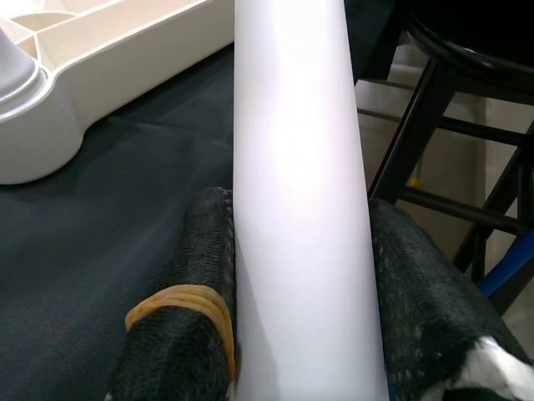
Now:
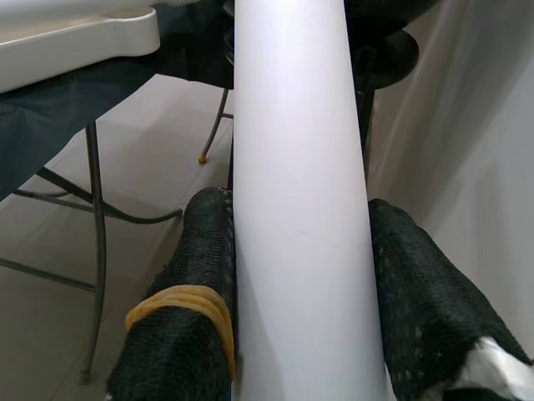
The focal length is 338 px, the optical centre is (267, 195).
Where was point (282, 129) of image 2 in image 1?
moved
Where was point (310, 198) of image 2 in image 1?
moved
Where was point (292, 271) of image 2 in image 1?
moved
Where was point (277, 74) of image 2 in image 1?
moved
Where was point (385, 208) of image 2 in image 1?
on the gripper
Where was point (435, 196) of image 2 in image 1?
out of view
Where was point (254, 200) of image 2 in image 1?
moved
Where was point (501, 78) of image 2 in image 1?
out of view
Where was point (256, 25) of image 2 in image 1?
moved
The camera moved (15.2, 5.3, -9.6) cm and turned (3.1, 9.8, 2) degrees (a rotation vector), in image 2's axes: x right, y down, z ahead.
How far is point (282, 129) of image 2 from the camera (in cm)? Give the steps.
In image 1: it moved, so can't triangulate
Depth ~ 8.2 cm
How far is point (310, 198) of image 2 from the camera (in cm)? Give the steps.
In image 1: it moved, so can't triangulate
Depth ~ 7.6 cm
